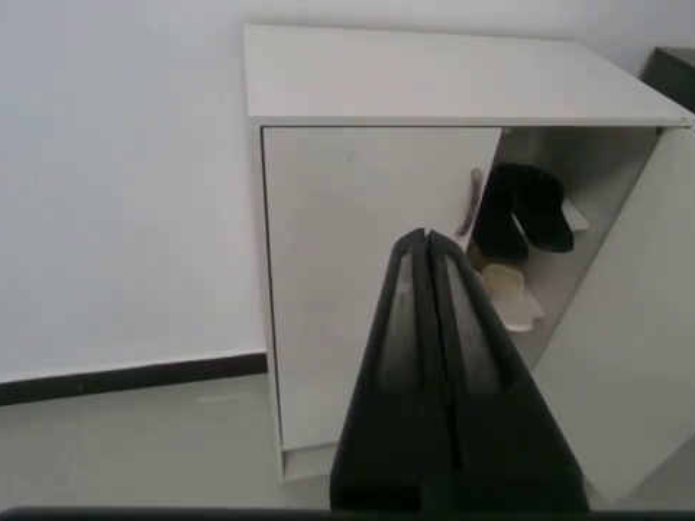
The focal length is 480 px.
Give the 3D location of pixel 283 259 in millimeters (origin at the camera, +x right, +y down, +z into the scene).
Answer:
(-68, -1, 512)

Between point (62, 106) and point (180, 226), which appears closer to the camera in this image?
point (62, 106)

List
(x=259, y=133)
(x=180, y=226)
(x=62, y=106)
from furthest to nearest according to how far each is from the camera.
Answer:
(x=180, y=226) > (x=62, y=106) > (x=259, y=133)

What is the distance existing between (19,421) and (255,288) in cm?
54.3

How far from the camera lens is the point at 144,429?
0.98m

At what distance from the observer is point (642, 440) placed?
0.68 meters

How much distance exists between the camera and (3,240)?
768mm

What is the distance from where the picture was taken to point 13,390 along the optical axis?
0.98 metres

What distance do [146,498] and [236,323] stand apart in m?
0.35

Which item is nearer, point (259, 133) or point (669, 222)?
point (259, 133)

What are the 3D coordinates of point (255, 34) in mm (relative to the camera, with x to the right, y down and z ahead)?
(-109, -272, 580)

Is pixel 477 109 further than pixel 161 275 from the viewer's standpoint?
No

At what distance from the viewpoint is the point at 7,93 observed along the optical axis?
2.073 ft

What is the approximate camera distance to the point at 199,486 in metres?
0.91

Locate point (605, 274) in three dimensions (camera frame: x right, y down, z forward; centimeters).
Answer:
(37.5, 2.0, 65.6)

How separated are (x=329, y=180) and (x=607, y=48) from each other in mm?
571

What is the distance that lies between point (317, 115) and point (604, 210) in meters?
0.47

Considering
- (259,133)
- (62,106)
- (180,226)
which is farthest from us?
(180,226)

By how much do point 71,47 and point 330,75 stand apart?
351 mm

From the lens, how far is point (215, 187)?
765mm

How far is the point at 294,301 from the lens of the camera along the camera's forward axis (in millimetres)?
560

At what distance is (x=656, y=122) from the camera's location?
0.49m

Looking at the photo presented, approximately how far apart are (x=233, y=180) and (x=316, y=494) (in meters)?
0.61
